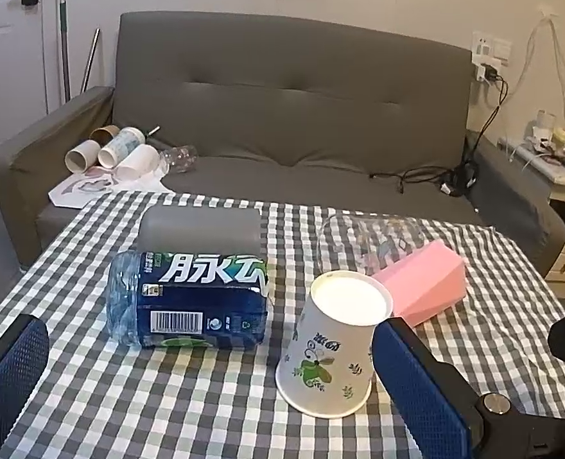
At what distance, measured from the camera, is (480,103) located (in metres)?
1.255

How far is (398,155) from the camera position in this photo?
1.203 m

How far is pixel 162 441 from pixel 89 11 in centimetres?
140.7

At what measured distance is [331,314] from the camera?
8.81 inches

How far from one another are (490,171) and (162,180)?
944 millimetres

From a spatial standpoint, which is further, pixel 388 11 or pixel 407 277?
pixel 388 11

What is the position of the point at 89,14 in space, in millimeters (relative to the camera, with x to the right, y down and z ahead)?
(-653, -764, 1123)

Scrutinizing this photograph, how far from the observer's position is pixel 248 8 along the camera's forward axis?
1.137 metres

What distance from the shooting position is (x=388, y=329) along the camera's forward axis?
0.110 metres

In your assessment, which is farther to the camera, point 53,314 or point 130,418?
point 53,314

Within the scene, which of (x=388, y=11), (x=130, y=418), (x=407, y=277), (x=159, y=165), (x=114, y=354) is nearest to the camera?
(x=130, y=418)

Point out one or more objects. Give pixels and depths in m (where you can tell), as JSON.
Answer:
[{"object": "pink faceted cup", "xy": [424, 282], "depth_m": 0.313}, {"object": "clear tumbler", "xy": [366, 240]}, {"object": "grey-and-white checked tablecloth", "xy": [199, 436], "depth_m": 0.222}, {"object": "blue label", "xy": [189, 298], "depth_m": 0.253}, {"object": "grey cylindrical cup", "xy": [202, 233], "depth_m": 0.317}, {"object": "grey sofa", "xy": [289, 102], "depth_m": 1.158}]

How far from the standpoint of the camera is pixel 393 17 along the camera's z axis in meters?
1.140

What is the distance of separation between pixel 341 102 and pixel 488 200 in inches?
20.96

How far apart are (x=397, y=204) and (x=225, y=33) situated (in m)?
0.713

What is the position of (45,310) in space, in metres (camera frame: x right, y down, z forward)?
(-0.196, 0.072, 0.285)

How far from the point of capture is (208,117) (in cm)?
116.6

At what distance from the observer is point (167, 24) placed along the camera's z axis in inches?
42.58
